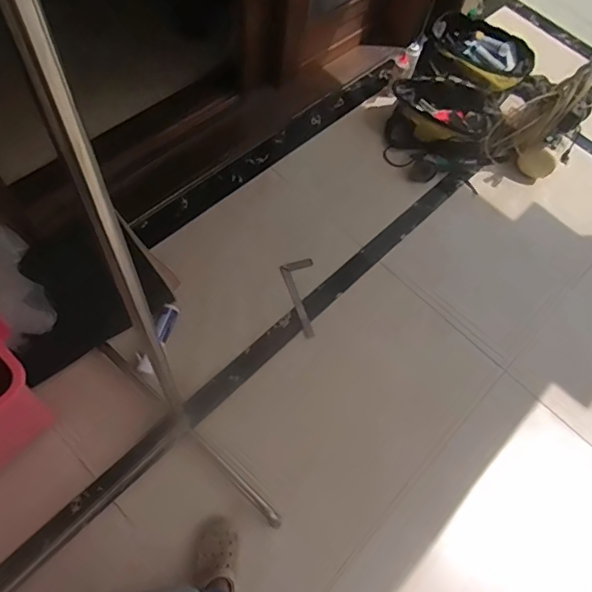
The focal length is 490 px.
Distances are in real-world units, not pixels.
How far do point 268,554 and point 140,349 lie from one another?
734 millimetres

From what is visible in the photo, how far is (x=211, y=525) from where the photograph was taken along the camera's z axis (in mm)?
1378

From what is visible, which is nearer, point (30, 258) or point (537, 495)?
point (30, 258)

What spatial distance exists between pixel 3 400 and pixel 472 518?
5.213 feet

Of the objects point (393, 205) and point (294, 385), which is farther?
point (393, 205)

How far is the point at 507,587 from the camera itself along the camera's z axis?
1608mm

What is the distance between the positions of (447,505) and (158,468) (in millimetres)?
892

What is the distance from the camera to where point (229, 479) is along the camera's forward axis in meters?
1.46

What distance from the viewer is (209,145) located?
78.91 inches

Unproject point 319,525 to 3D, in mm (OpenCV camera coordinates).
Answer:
(70, 684, 1469)

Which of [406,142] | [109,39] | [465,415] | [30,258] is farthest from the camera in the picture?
[406,142]

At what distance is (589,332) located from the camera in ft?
6.29

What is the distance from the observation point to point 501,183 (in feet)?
6.98

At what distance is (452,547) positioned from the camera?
70.34 inches

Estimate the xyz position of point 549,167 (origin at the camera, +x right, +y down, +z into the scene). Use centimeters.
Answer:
(106.5, -53.9, 206.1)

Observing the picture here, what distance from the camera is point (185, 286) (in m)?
1.78

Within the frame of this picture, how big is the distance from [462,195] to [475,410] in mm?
939

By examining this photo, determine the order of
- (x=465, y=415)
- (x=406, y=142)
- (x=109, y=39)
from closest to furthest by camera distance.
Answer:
(x=465, y=415) → (x=109, y=39) → (x=406, y=142)

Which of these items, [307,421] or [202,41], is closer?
[307,421]

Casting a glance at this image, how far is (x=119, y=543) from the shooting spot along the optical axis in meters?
1.35

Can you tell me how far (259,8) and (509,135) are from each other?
45.32 inches

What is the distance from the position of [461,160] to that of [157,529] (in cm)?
179.6

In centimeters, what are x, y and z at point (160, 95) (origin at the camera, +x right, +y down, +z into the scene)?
(-56.4, -83.5, 204.8)
